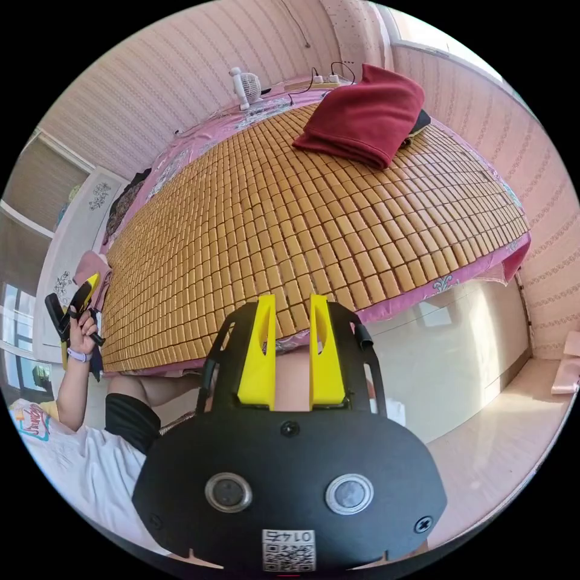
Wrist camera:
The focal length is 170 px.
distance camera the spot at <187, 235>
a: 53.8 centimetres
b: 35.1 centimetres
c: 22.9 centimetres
b
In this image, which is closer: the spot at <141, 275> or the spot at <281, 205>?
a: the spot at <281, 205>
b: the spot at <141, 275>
a
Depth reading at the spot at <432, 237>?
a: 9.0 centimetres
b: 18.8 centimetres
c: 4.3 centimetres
b
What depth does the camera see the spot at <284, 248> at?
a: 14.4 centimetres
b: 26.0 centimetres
b
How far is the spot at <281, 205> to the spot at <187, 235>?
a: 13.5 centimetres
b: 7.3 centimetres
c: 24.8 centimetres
c
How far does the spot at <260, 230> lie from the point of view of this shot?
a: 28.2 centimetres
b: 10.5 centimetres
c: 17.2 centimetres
a
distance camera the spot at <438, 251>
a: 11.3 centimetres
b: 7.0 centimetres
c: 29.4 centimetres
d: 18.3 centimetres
d
